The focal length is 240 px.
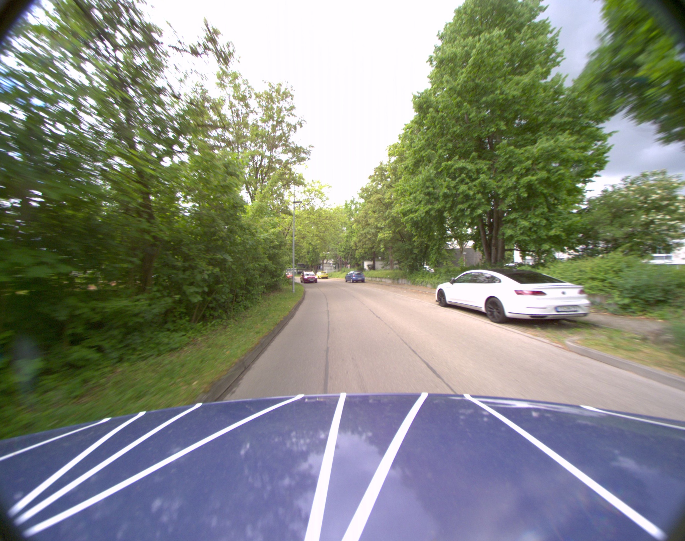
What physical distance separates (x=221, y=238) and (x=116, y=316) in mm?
2480

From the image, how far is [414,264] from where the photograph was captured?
2053 cm

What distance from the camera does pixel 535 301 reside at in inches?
212

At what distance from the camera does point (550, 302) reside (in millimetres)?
5264

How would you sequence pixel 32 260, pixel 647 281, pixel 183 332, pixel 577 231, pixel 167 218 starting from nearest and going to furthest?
1. pixel 32 260
2. pixel 167 218
3. pixel 183 332
4. pixel 647 281
5. pixel 577 231

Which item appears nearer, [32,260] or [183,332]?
[32,260]

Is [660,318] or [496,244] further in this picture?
[496,244]

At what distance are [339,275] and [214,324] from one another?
40604mm

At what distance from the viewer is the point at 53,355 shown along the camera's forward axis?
3296mm

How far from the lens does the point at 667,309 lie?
5.90 meters

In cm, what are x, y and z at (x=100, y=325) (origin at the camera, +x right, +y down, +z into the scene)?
(-340, 72, 335)

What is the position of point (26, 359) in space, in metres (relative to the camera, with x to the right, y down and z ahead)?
(-4.02, 1.10, 3.05)

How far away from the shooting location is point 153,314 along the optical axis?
4136mm

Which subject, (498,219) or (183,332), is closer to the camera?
(183,332)

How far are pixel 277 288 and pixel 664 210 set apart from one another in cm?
1935

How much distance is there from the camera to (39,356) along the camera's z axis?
3.16 metres

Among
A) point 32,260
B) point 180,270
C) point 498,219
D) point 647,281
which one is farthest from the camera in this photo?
point 498,219

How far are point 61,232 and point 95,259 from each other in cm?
54

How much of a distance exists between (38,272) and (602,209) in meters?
15.9

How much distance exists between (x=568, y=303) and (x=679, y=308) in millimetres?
3090

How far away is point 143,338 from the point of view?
4.06 m

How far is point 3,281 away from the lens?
8.26 feet

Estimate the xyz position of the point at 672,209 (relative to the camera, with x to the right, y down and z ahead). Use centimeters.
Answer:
(1179, -228, 862)
